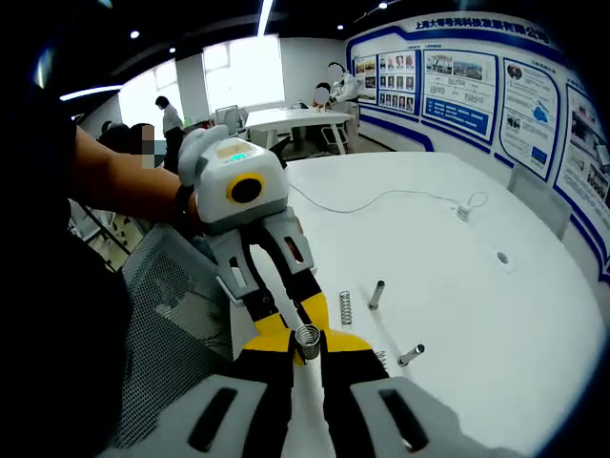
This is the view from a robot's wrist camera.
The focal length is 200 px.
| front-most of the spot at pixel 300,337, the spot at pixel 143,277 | the spot at pixel 300,337 |
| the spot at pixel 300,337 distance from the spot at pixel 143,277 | 0.225 m |
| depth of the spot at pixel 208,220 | 0.142 m |
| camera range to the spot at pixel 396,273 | 0.327 m |
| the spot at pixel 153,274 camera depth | 0.212 m |
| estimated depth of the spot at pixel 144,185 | 0.222 m |
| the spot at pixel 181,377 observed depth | 0.167 m |
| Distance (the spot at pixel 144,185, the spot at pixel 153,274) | 0.134 m |
